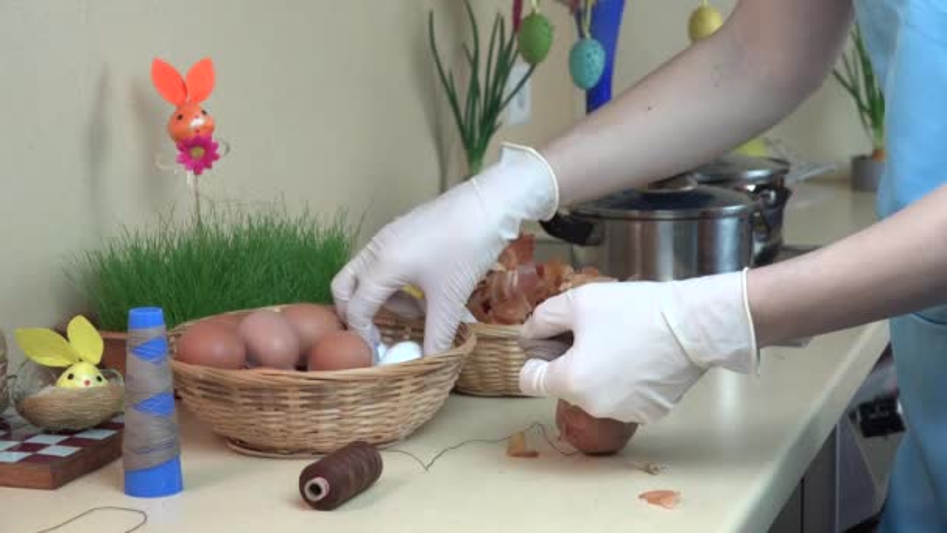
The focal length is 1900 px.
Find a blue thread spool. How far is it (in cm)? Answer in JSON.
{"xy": [150, 409], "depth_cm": 156.0}
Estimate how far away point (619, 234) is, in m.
2.12
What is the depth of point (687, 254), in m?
2.10
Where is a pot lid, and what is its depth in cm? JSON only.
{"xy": [670, 204], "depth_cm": 210.8}
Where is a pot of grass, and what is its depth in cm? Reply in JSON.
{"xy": [211, 267], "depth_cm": 185.8}
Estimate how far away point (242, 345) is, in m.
1.68
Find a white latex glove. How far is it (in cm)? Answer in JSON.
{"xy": [639, 343], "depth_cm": 158.1}
